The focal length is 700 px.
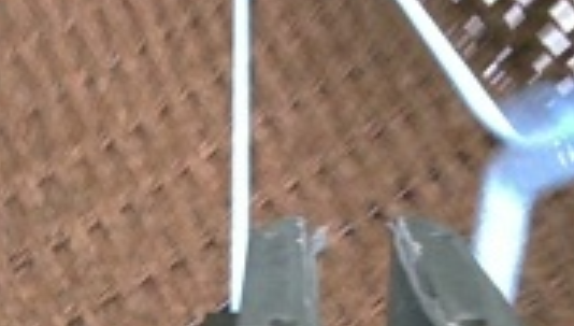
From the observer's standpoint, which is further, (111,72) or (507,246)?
(111,72)

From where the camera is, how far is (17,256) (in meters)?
0.236

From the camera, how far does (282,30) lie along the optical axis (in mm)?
274

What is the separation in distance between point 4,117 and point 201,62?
7.5cm

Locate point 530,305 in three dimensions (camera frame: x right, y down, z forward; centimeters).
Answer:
(8.0, 4.7, 22.7)

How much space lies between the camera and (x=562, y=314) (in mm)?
225

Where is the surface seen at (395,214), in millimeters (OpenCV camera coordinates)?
(37, 18, 241)

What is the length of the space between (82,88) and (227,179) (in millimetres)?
66

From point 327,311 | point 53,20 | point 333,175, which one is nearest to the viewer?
point 327,311

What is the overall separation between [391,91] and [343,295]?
79 millimetres

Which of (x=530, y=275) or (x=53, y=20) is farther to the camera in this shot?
(x=53, y=20)

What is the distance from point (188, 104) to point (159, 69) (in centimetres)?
1.9

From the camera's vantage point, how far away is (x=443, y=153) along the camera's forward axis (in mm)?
251

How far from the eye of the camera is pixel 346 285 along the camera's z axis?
0.231 m

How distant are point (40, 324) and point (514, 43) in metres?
0.191

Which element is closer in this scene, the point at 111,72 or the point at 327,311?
the point at 327,311

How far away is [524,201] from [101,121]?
6.02 inches

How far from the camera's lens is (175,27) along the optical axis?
10.82 inches

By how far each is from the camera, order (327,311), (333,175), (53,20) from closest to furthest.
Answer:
(327,311) → (333,175) → (53,20)

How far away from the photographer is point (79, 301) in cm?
22.8

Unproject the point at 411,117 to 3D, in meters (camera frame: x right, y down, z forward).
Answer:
(0.045, -0.016, 0.258)

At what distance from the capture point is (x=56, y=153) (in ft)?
0.827

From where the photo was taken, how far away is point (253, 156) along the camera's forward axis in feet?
0.825
